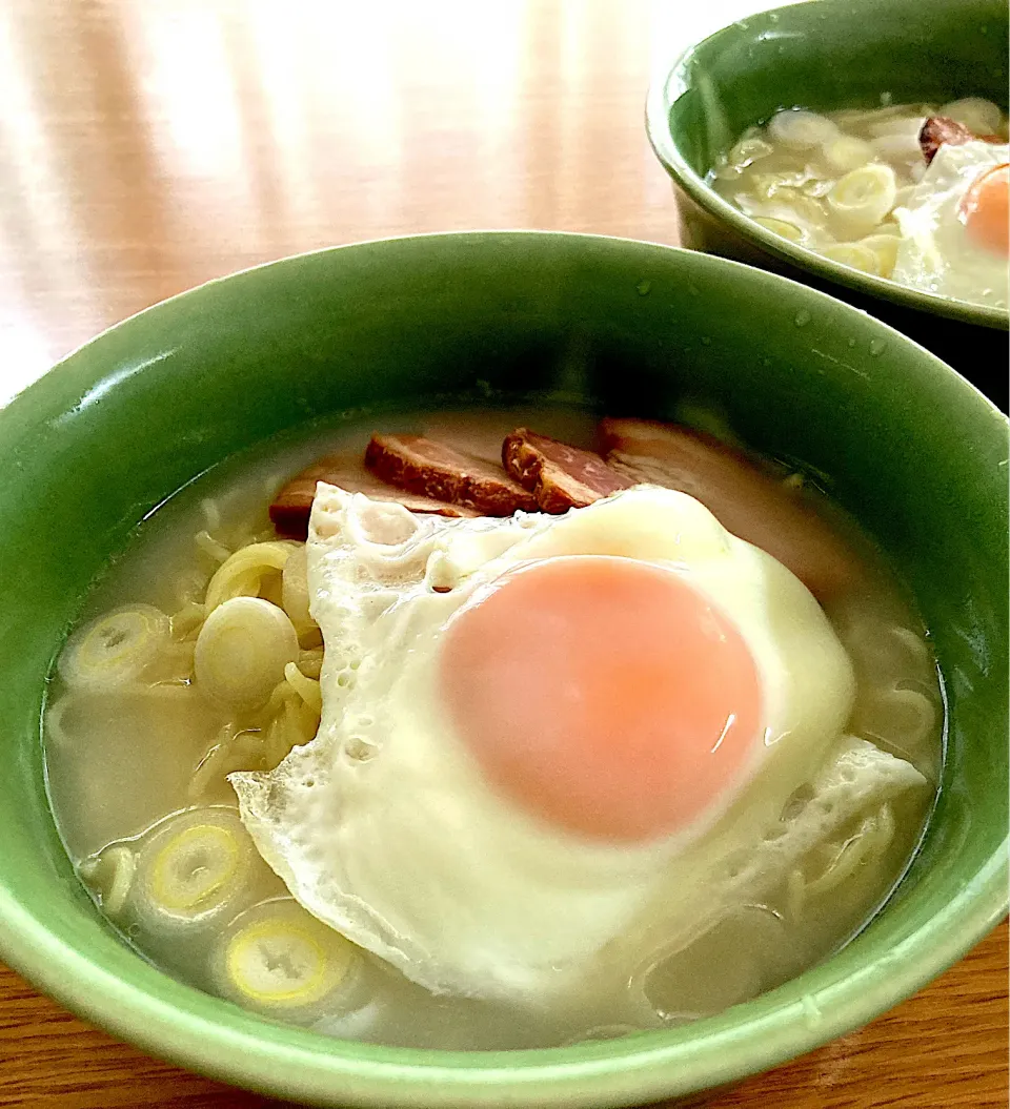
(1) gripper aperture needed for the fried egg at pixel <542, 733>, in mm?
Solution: approximately 92mm
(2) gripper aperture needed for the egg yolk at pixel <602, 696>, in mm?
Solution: approximately 49mm
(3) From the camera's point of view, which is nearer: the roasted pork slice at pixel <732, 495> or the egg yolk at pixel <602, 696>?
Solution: the egg yolk
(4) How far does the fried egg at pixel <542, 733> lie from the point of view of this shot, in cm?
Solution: approximately 24.8cm
